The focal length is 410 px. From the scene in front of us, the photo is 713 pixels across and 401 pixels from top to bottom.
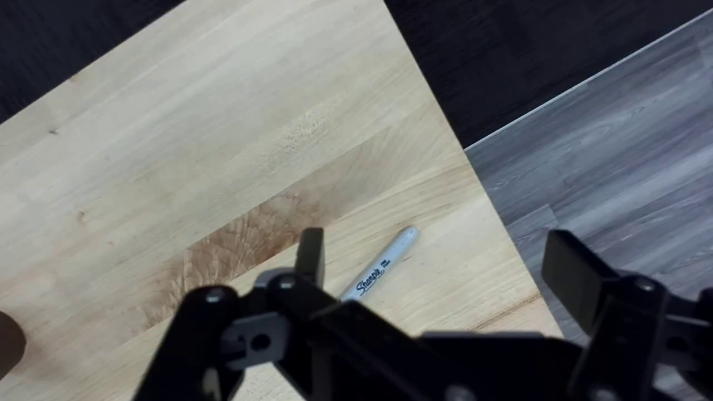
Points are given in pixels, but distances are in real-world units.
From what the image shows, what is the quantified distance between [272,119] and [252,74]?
1.38 inches

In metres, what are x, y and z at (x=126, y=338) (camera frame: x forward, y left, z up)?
(0.353, 0.200, -0.118)

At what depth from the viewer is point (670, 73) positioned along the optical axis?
47.53 inches

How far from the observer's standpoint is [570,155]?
4.149ft

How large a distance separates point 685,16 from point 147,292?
4.933 ft

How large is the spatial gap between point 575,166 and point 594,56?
323 mm

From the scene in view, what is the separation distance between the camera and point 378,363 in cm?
7.9

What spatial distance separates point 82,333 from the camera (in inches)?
13.85

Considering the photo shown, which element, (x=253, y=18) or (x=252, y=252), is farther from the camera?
(x=252, y=252)

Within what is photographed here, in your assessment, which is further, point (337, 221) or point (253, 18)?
point (337, 221)

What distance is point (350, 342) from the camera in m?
0.085

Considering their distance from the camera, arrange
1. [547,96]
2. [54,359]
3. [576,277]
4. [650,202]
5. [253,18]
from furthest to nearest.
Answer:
[650,202] → [547,96] → [54,359] → [253,18] → [576,277]

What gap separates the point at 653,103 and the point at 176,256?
1.407 metres

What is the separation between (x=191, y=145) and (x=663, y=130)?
1422mm

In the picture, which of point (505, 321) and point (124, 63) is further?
point (505, 321)

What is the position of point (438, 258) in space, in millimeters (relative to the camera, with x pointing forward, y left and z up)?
(342, -66, -47)

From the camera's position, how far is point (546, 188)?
1291 millimetres

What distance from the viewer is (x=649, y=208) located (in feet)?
4.299

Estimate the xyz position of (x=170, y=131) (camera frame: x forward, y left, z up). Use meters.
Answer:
(0.313, 0.144, 0.054)

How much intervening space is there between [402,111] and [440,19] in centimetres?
97.6

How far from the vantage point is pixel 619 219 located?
1317 millimetres

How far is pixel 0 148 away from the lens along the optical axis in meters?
0.315

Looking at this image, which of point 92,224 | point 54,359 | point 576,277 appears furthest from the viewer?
point 54,359
